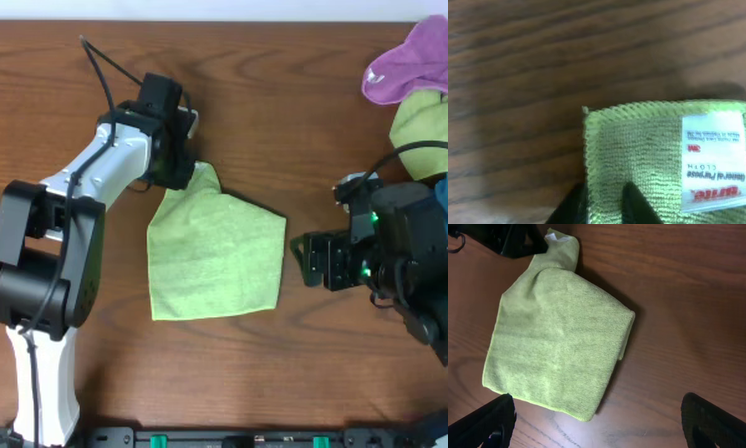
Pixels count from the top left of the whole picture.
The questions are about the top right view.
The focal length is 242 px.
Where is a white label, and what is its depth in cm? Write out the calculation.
Pixel: (714, 160)
Edges: (708, 113), (723, 208)
Span in pixels = sqrt((723 - 708)**2 + (208 - 113)**2) = 96 px
Real span ~ 3.7 cm
Depth = focal length * real span / span in pixels = 242 * 3.7 / 96 = 9.3 cm
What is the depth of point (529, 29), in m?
0.09
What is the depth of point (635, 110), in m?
0.09
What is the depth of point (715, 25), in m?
0.09
